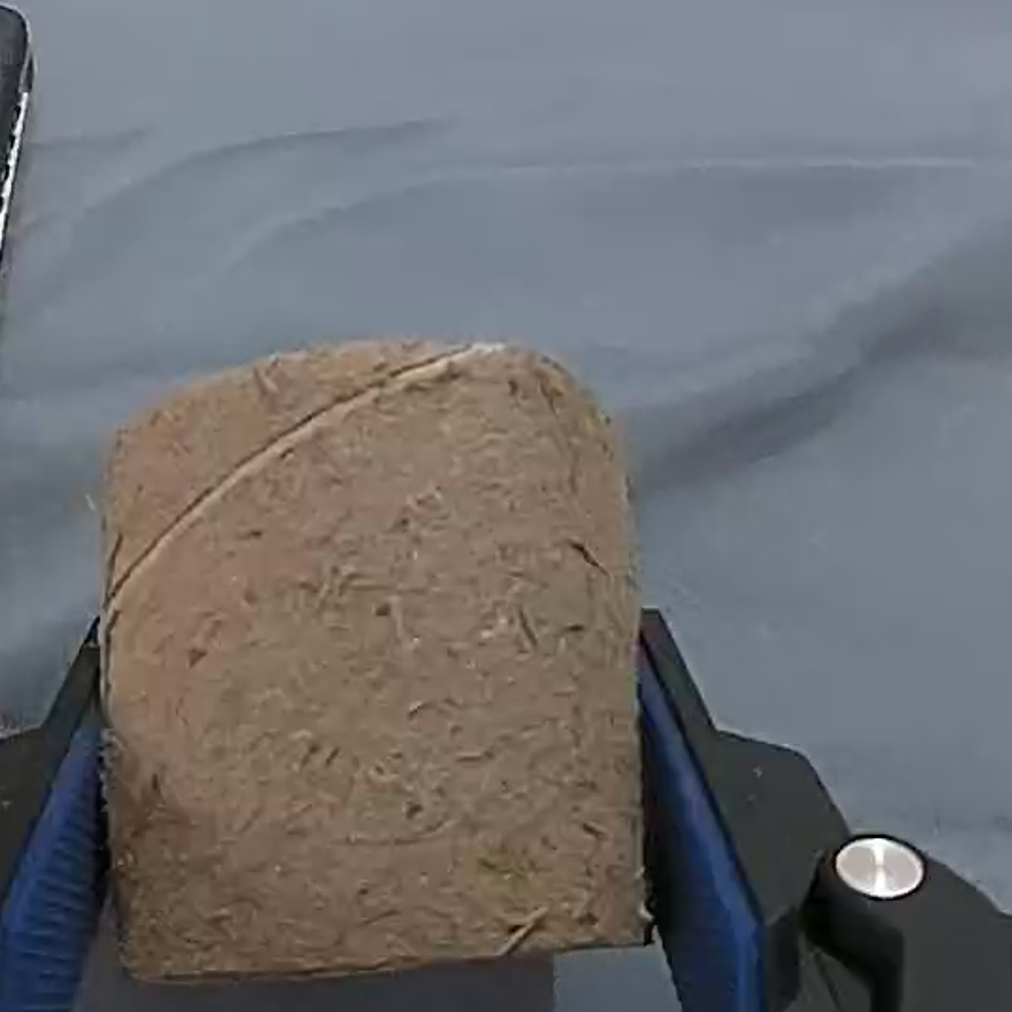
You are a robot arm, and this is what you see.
To fit around the brown cardboard roll, the fingers should spread 4.6 centimetres.
